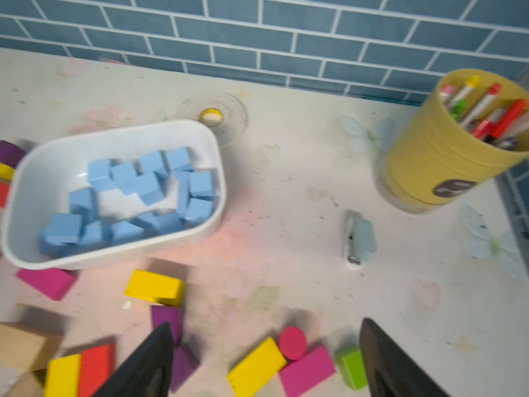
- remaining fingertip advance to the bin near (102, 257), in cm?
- 14.9cm
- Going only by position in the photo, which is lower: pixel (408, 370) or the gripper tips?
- pixel (408, 370)
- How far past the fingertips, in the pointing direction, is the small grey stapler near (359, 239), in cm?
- 18.6cm
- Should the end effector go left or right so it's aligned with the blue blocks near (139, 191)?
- left
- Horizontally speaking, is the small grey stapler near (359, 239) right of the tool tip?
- yes
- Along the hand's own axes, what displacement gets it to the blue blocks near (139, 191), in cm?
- left: 17.3cm, down: 5.7cm and forward: 23.5cm
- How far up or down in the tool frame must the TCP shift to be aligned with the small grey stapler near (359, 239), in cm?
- down: 9.5cm
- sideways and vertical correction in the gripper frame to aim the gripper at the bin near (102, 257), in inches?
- left: 7.2in and down: 3.7in
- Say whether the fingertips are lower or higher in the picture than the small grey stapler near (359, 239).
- lower
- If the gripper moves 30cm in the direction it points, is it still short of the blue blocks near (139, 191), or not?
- no
